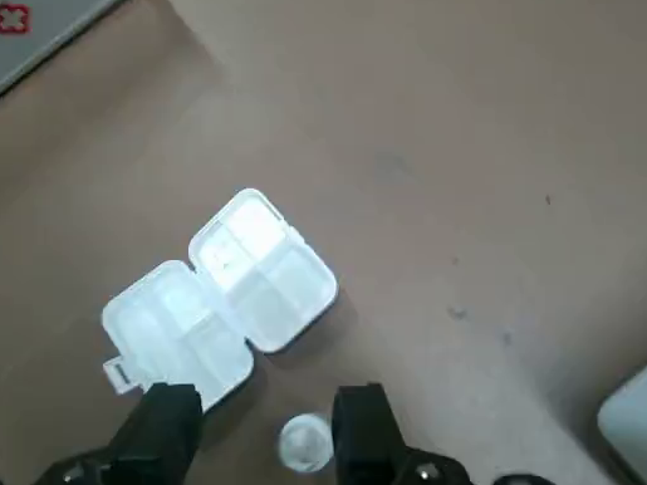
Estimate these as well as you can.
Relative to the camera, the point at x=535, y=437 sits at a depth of 30.9 cm.
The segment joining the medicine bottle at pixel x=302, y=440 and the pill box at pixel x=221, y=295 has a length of 11.7 cm.
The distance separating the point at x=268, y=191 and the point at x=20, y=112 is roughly 26.7 cm.
